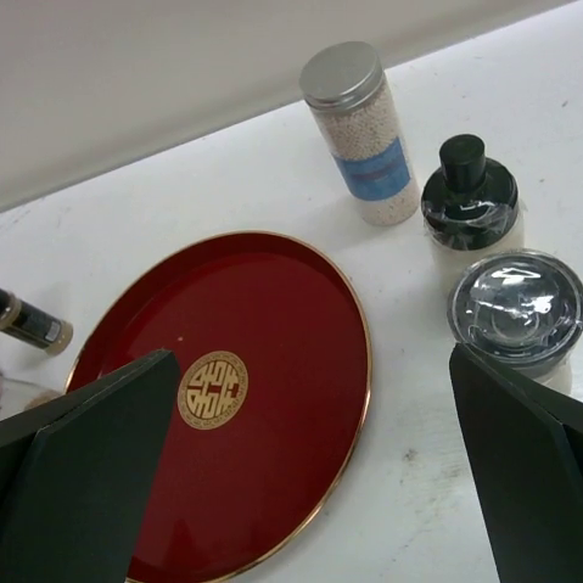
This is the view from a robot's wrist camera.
Input: 7 centimetres: is the cylinder located at (363, 134) wider than that? (Y/N)
Output: N
Input: Whats the length of the cylinder located at (363, 134)
Give it in centimetres.
Output: ~15.3 centimetres
Input: If I drew a straight line from the black-topped bottle located at (469, 201) to the grey-capped shaker located at (517, 310), how long would it be, in centimetres?
Output: ~8.6 centimetres
Input: Looking at this photo, what's the depth of the cylinder located at (363, 134), in centimetres?
Output: ~34.6 centimetres
